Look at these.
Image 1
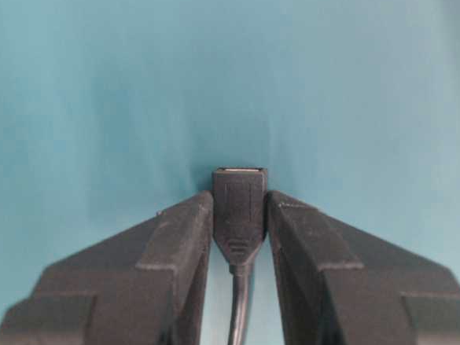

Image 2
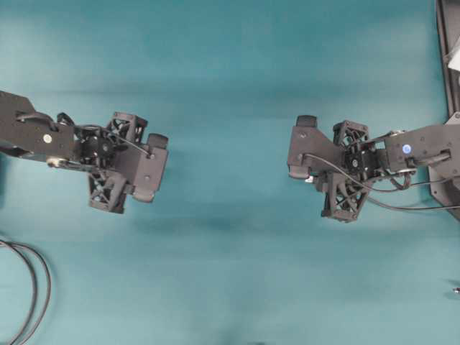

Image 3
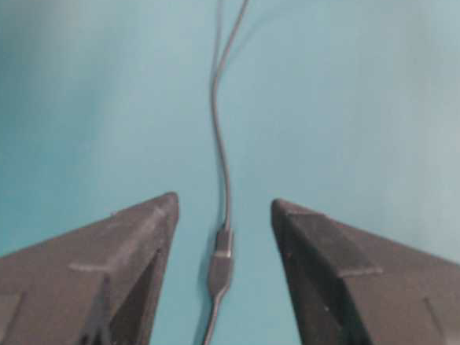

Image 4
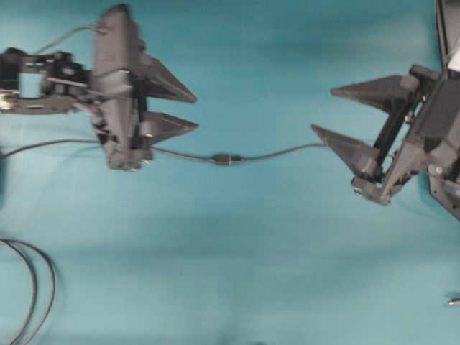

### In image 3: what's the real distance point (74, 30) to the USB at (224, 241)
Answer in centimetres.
23.2

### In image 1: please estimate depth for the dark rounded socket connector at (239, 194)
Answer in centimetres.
15.8

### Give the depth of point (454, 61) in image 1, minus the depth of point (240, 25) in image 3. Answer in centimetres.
-31.8

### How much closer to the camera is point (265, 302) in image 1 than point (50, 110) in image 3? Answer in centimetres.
25.0

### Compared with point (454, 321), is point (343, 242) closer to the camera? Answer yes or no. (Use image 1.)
No

